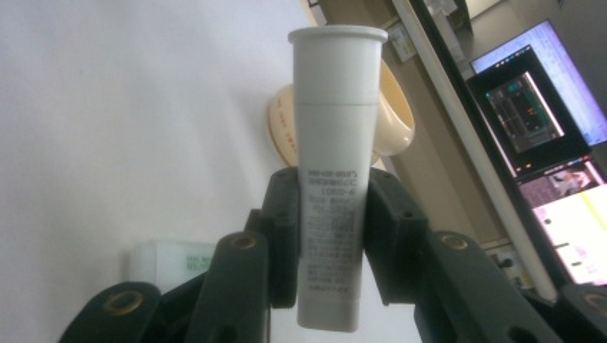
Seen from the camera, of the surface at (591, 66) and the white tube near (332, 177) the further one is the surface at (591, 66).
Relative to the camera, the surface at (27, 187) sits at a depth of 12 centimeters.
Relative to the camera, the surface at (188, 99) is deeper than the surface at (299, 119) by 13 centimeters.
